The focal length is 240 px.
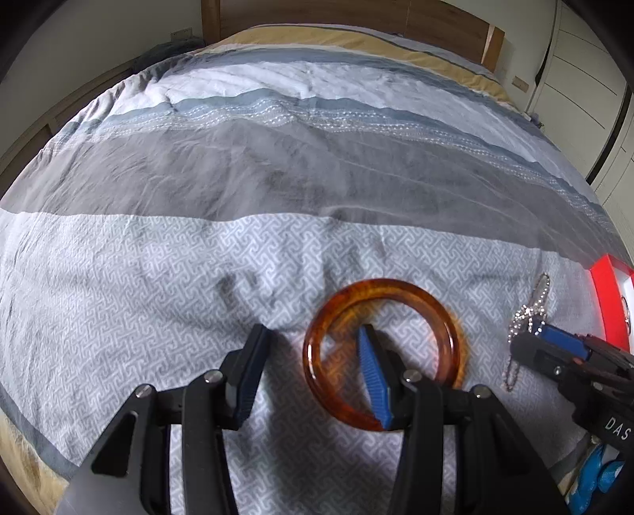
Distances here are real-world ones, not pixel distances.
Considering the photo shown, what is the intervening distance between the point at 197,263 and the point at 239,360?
0.214ft

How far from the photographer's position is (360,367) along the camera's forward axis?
0.328 ft

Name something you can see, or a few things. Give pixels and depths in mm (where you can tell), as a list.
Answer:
- red jewelry box (610, 293)
- amber bangle (400, 293)
- chain (529, 317)
- striped bedspread (277, 178): 168 mm
- wooden headboard (455, 20)

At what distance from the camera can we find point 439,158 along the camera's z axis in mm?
208

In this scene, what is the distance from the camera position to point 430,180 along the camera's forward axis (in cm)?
18.1

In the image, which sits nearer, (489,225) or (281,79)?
(489,225)

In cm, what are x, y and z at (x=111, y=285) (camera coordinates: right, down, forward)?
(-12.5, 1.1, 11.1)

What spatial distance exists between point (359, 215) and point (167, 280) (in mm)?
121

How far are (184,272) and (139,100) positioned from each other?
1.632 feet

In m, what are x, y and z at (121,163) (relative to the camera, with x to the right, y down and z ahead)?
(-0.207, -0.111, 0.183)

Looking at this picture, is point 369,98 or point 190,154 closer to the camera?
point 190,154

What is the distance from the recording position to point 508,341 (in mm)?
107

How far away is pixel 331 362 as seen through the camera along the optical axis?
10.1cm

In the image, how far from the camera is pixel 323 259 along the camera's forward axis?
12.7cm

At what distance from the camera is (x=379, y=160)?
0.190 m

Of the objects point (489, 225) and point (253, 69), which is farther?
point (253, 69)

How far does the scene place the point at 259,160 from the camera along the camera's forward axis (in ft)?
0.594

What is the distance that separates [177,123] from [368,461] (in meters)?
0.365
